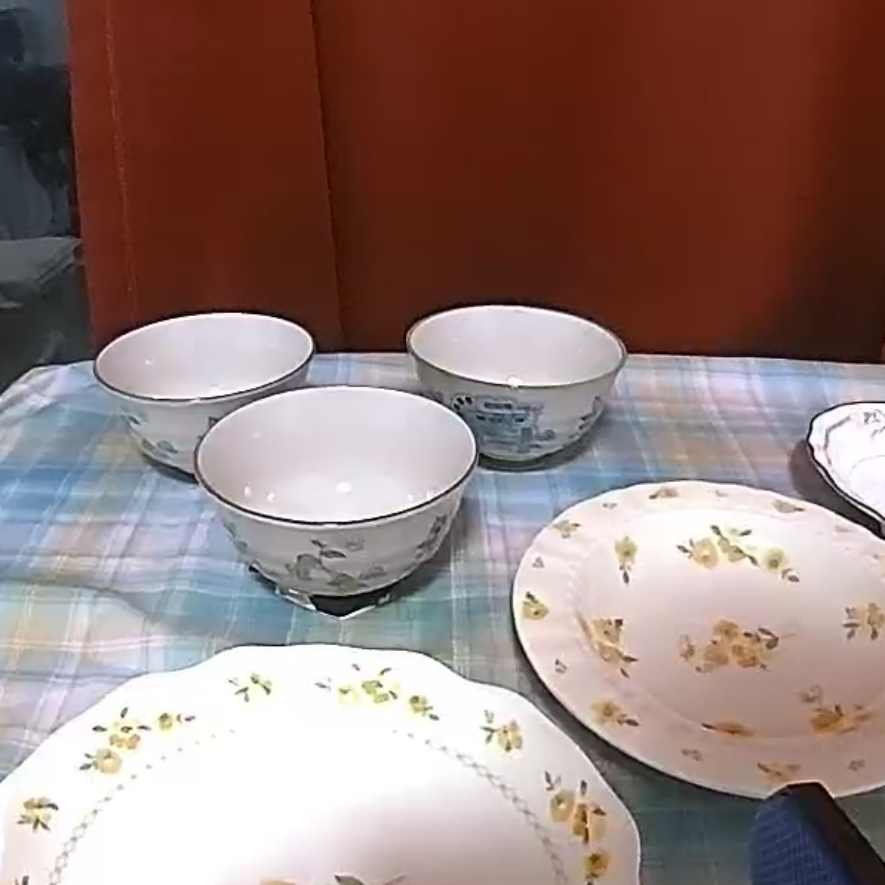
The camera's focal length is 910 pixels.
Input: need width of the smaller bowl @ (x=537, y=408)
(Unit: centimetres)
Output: 10.0 cm
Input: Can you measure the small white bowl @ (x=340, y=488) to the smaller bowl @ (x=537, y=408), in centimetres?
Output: 11.1 cm
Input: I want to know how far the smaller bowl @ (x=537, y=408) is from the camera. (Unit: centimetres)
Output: 46.5 cm
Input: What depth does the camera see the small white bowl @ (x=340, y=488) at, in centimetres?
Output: 44.5 cm
